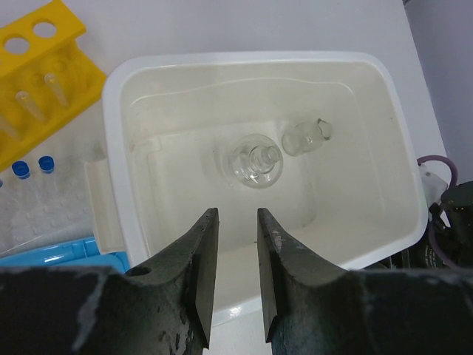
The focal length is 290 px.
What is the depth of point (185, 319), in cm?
5.9
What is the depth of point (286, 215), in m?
0.47
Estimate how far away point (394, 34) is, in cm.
63.5
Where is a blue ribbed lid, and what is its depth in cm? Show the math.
Location: (20, 168)
Endpoints: (17, 161), (24, 178)
Size in the image = √((24 - 17)² + (178 - 161)²) = 18 px
True size ≈ 1.7 cm
Depth = focal length × true size / size in the image = 290 × 1.7 / 18 = 27.4 cm
